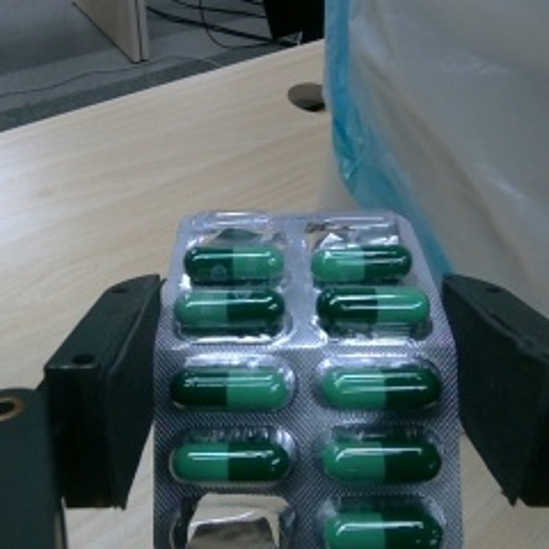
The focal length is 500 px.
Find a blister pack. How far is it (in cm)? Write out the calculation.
Position in the image: (305, 440)
Edges: (154, 379), (456, 379)
Apparent size = 456 - 154 = 302 px
Real size ≈ 5.2 cm
Depth = focal length * real size / apparent size = 500 * 5.2 / 302 = 8.6 cm
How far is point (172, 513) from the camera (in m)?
0.079
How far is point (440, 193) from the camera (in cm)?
17.2
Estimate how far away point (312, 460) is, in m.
0.080
